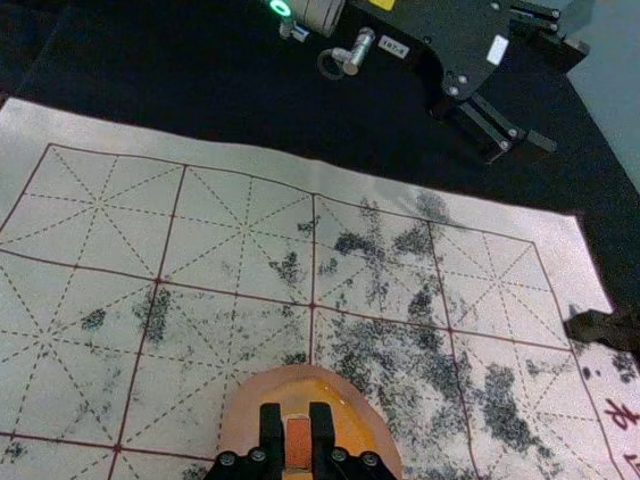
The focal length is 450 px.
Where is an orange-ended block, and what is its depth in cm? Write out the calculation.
Position in the image: (297, 443)
Edges: (298, 418), (298, 469)
Size in pixels = 469 - 418 = 51 px
Actual size: about 1.7 cm
Distance from the camera = focal length * actual size / size in pixels = 450 * 1.7 / 51 = 15.0 cm
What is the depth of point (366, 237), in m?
0.338
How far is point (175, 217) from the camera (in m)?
0.307
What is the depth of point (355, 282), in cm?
31.1
